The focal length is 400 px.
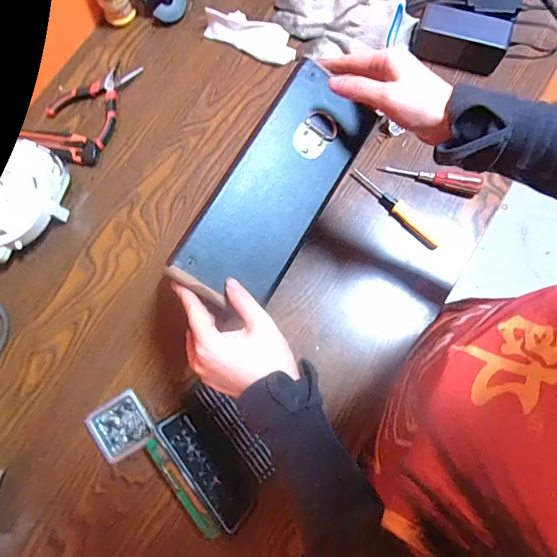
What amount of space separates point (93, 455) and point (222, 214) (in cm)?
36.6

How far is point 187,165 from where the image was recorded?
22.86 inches

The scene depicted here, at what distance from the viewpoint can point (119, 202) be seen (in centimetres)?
56.7

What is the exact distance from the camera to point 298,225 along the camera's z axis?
0.36 meters

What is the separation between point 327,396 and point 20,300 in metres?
0.43

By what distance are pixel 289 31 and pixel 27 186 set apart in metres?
0.44

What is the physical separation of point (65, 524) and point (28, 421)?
13.1 centimetres

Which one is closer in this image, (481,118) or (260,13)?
(481,118)

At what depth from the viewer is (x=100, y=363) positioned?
51.9 centimetres

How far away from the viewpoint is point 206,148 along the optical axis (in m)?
0.59

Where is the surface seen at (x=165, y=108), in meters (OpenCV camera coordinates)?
(-0.172, -0.259, 0.602)

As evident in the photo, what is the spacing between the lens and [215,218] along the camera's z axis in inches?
13.20

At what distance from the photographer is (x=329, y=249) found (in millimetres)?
542

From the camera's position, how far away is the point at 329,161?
366 mm

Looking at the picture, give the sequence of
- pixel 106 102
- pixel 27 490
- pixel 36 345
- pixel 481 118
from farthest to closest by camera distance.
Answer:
pixel 106 102 → pixel 36 345 → pixel 27 490 → pixel 481 118

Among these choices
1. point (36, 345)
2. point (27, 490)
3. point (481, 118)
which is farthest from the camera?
point (36, 345)

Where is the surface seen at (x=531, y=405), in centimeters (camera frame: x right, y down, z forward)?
(13.1, 6.5, 20.4)

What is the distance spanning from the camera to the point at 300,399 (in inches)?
11.36

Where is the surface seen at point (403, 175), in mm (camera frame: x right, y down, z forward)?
(179, -148, 569)

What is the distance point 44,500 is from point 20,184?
39.5cm

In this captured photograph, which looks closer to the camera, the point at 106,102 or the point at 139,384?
the point at 139,384

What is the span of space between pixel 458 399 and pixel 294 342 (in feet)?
0.93

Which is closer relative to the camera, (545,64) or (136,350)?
(136,350)
